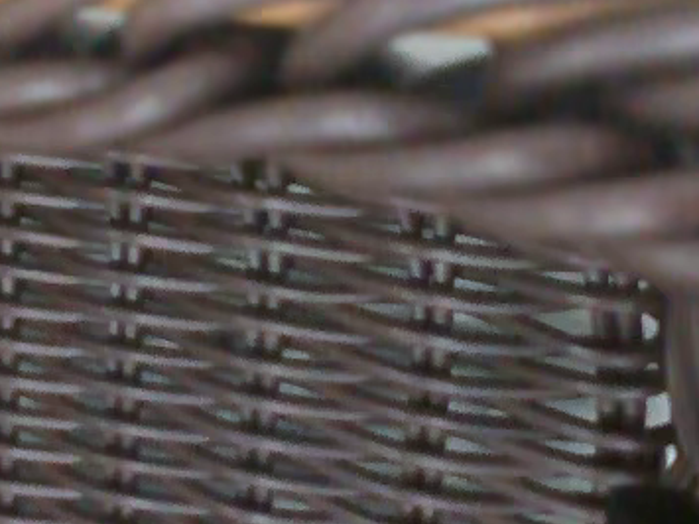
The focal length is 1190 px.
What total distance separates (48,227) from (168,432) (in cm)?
3.9

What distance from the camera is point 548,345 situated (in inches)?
6.81

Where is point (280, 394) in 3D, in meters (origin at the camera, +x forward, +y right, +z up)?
(0.188, -0.011, -0.021)

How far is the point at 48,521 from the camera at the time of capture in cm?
20.8

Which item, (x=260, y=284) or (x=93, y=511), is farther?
(x=93, y=511)

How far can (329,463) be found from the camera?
0.189 m

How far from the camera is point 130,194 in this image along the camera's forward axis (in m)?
0.183

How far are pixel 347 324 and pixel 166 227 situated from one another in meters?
0.032

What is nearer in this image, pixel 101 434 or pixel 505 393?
pixel 505 393

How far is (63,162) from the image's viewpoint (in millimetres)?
184

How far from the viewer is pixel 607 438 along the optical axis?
0.175m

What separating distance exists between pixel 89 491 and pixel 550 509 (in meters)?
0.078

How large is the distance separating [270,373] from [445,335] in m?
0.029

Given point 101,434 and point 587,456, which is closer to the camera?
point 587,456

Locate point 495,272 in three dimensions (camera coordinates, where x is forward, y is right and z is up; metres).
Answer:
(0.172, 0.021, -0.002)

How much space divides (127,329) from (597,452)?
0.245 ft

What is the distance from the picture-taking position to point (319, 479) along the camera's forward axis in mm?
191

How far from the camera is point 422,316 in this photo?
0.582ft

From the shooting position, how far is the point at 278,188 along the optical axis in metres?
0.178

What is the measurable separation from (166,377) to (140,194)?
1.22 inches

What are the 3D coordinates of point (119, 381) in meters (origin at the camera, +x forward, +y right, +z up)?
(0.195, -0.038, -0.020)
